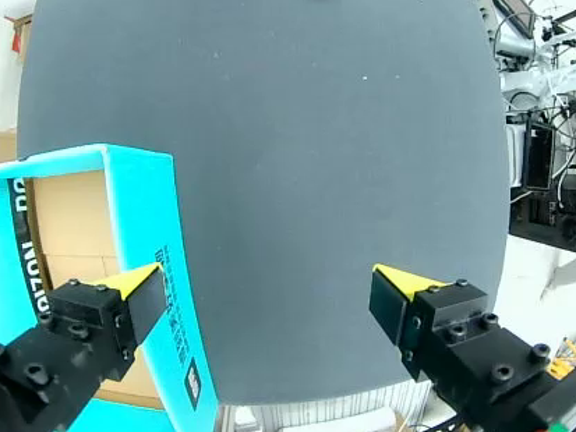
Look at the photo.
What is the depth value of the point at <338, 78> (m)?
0.298 m
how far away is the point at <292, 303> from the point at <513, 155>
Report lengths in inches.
39.3 in
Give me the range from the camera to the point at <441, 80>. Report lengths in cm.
30.9 cm
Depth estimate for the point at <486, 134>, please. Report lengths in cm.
32.7 cm
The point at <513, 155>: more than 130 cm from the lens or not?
No
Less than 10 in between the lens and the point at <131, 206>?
Yes
